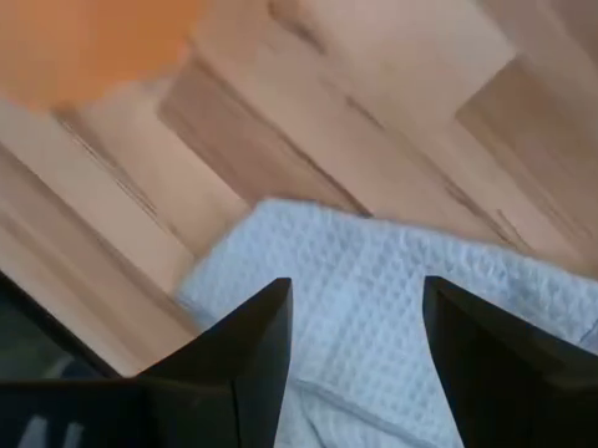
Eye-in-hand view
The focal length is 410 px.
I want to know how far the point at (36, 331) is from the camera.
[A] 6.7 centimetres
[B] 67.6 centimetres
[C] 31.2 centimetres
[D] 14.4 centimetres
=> [C]
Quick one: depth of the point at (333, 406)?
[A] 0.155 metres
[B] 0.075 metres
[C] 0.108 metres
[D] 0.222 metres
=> [D]
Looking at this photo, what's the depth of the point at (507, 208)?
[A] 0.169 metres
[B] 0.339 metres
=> [A]
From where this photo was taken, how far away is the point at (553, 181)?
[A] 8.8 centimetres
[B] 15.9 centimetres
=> [B]
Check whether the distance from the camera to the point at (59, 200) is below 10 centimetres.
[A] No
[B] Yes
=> [A]
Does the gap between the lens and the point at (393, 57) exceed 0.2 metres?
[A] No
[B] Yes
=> [A]
